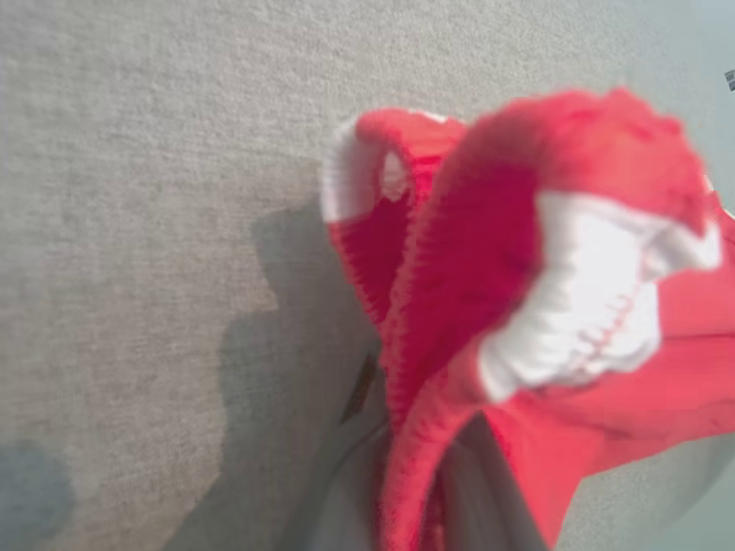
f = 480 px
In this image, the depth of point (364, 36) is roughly 7 inches.
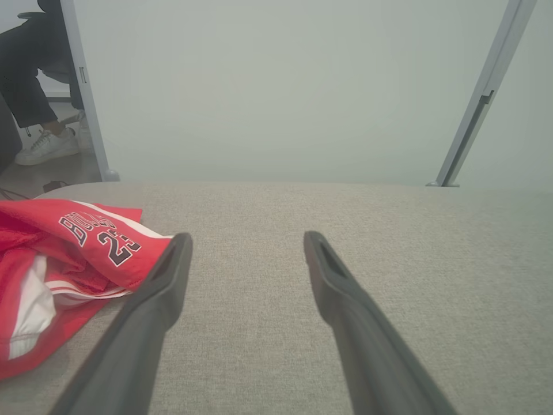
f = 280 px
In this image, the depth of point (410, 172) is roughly 34 inches.
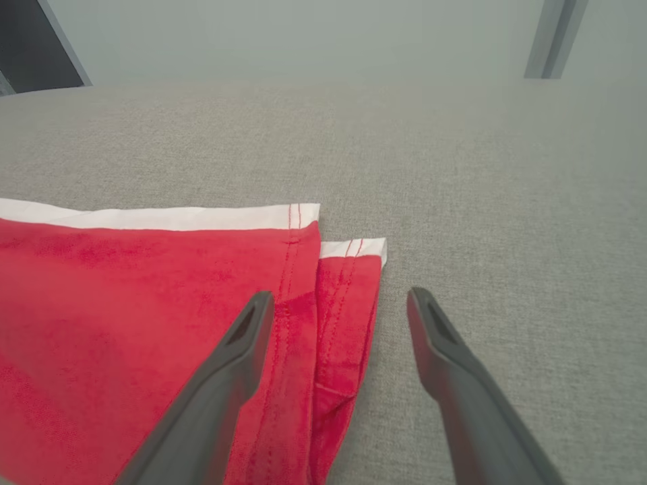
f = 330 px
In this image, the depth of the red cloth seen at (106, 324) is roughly 6 inches.
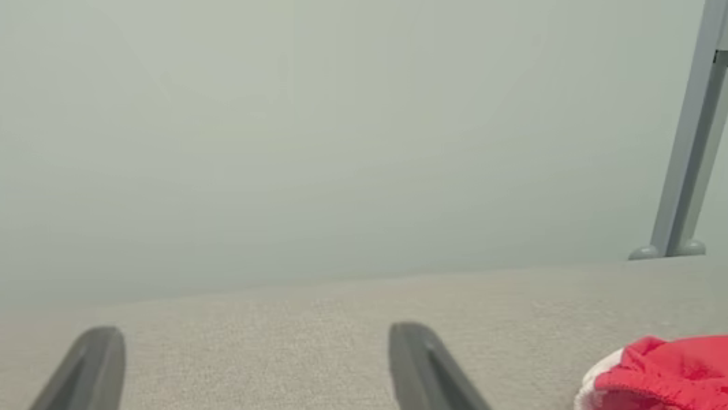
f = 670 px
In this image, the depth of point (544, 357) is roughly 17 inches.
